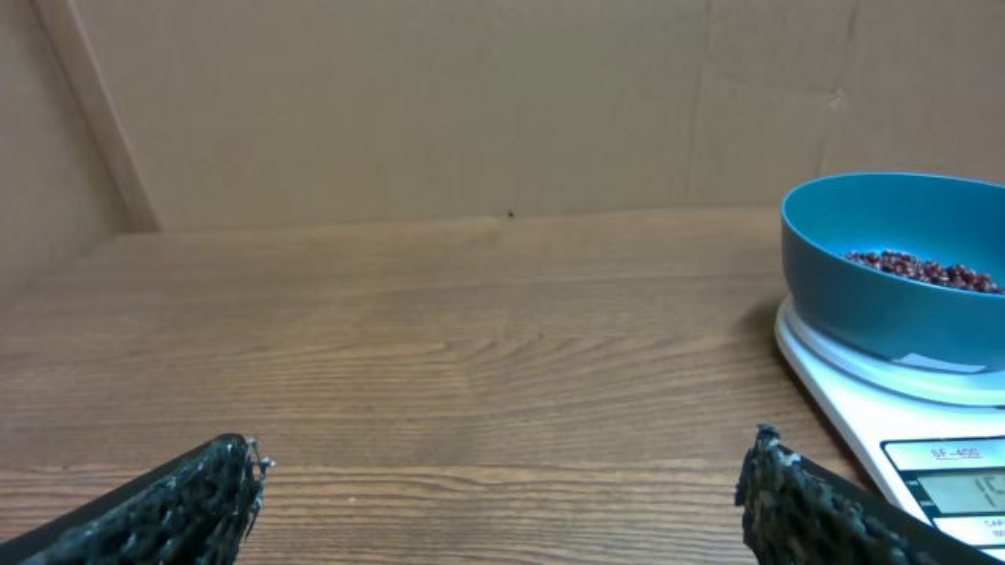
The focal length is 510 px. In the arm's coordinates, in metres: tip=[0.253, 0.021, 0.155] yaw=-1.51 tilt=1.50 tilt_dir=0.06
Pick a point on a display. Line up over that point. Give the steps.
Display: pixel (960, 493)
Going straight down, the gripper lands: below the image
Error right in the image ≈ 0.211 m
Error up in the image ≈ 0.093 m
Image right, in the arm's axes = (cos(yaw), sin(yaw)) = (cos(-1.51), sin(-1.51)) = (0.061, -0.998)
Image up, in the arm's axes = (-sin(yaw), cos(yaw)) = (0.998, 0.061)
Move = error right · image right + error up · image up = 0.211 · (0.061, -0.998) + 0.093 · (0.998, 0.061) = (0.106, -0.205) m
Target = tip + move = (0.253, 0.021) + (0.106, -0.205) = (0.359, -0.184) m
Distance to move = √(0.106² + (-0.205)²) = 0.231 m
Already lined up (within 0.02 m)? 0.231 ≥ 0.02, so no
